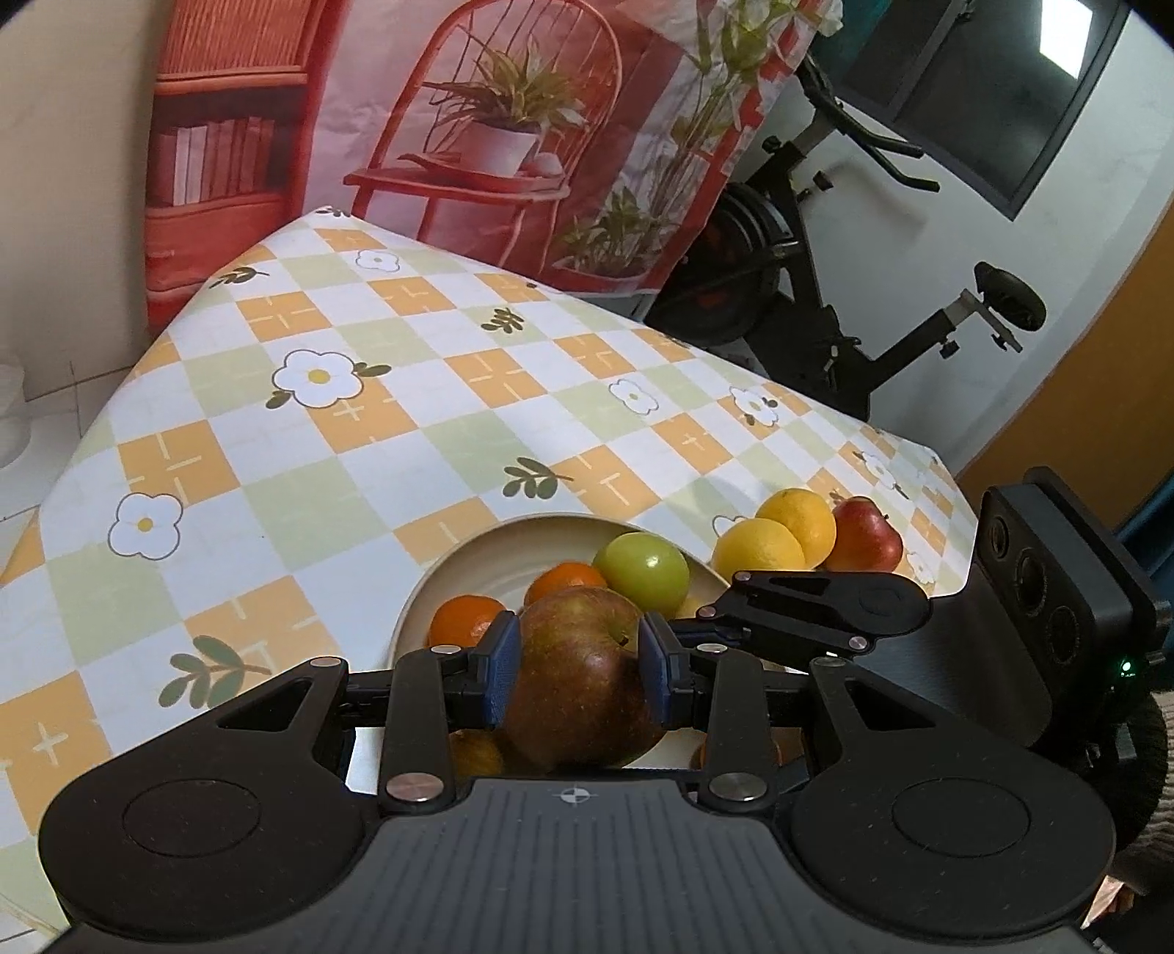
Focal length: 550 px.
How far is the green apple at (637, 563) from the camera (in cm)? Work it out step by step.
Real span ≈ 4.3 cm
Edges: (608, 543), (685, 597)
Apparent span = √((685 - 608)² + (597 - 543)²) = 94 px
Depth = focal length · real span / apparent span = 550 · 4.3 / 94 = 25.2 cm
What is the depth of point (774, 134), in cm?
115.1
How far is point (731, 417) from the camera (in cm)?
47.0
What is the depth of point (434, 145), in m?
0.655
